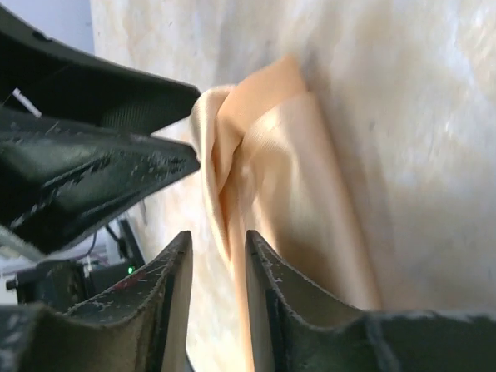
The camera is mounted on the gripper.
Question: Find the left/right offset of the cloth at pixel 275,193 relative to the tips of the gripper. In centimetres, please. A rough figure will do. Answer in a sentence.
Answer: The sideways correction needed to align the end effector with the cloth at pixel 275,193 is 2 centimeters to the right.

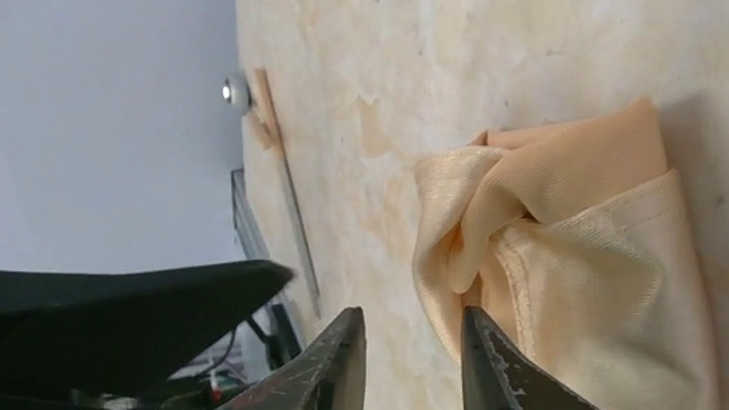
Question: Find the left/right offset of the cloth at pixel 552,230 relative to the tips of the gripper. In centimetres, please. A rough figure will do. Answer in a sentence.
Answer: The sideways correction needed to align the end effector with the cloth is 3 centimeters to the right.

